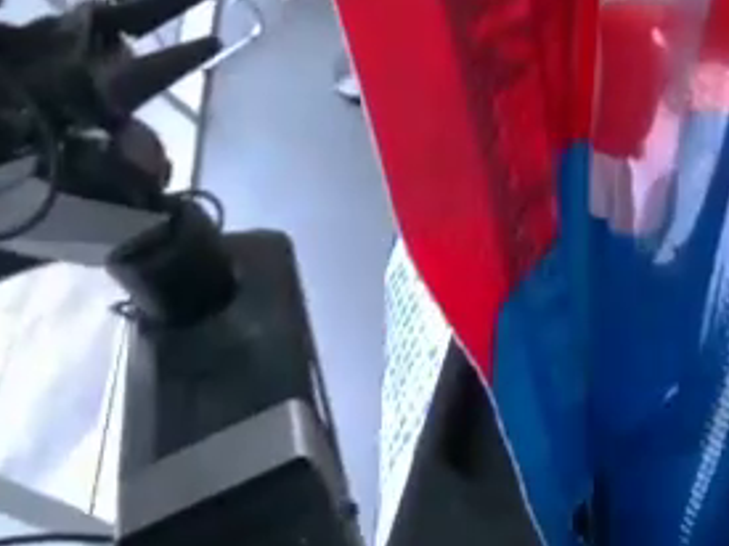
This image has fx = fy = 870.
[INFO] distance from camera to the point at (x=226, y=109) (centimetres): 332
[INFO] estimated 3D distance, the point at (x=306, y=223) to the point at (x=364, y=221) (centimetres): 25
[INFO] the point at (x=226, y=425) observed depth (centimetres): 59
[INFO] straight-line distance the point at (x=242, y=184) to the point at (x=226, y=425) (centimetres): 233
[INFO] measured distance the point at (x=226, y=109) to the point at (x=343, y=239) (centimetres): 125
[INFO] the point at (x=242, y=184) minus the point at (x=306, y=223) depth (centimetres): 41
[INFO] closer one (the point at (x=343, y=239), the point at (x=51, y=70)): point at (x=51, y=70)
